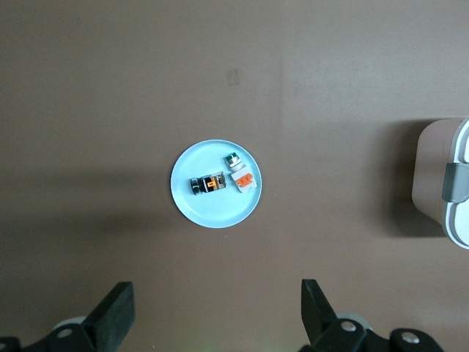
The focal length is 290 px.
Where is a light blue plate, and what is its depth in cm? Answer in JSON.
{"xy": [212, 217], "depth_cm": 60.3}
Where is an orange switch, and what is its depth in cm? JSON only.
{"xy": [208, 184], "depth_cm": 55.9}
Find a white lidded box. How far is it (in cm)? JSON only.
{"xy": [458, 184], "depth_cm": 44.2}
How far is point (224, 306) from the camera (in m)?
0.65
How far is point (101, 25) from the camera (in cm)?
52.5
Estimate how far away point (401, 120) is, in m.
0.57
